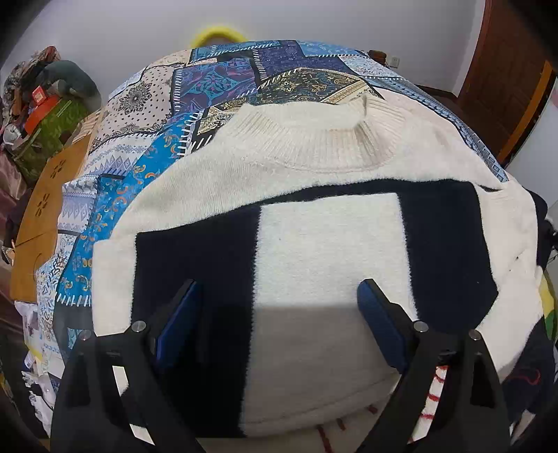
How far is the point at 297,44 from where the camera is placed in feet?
1.406

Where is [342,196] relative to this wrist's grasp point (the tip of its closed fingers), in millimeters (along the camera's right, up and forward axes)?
(43, 54, 8)

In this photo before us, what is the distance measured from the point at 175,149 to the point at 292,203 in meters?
0.166

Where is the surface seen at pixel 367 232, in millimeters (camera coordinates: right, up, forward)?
(54, -5, 125)

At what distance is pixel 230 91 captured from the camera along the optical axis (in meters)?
0.344

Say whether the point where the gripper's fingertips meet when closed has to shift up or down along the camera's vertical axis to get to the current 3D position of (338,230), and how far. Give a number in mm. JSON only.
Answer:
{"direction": "up", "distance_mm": 31}

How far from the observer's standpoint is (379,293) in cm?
9.1

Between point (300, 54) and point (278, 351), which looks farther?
point (300, 54)

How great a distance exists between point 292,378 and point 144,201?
0.173 m

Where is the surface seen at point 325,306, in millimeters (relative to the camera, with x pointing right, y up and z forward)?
(24, -42, 104)

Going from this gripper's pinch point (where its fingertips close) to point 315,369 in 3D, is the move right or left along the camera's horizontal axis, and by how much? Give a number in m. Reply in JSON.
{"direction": "right", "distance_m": 0.018}

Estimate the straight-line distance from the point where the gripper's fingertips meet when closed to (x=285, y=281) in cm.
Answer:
2.0

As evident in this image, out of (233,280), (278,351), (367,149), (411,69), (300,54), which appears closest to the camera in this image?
(278,351)

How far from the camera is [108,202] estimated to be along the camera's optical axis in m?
0.191

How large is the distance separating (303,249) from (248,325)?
5.2 cm

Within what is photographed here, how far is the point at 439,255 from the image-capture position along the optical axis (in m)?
0.116

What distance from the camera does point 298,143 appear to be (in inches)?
6.14

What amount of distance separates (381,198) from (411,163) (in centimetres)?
5.3

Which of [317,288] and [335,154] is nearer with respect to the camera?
[317,288]

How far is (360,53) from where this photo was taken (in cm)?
44.6

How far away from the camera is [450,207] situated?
0.133m

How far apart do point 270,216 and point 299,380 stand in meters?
0.096

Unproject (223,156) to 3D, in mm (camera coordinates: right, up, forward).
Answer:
(-44, 53, 159)

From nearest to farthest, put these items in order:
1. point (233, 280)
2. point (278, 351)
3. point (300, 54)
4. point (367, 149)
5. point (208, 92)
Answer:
point (278, 351) → point (233, 280) → point (367, 149) → point (208, 92) → point (300, 54)

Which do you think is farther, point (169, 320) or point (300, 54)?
point (300, 54)

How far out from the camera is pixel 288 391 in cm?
8.4

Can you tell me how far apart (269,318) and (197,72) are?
524 mm
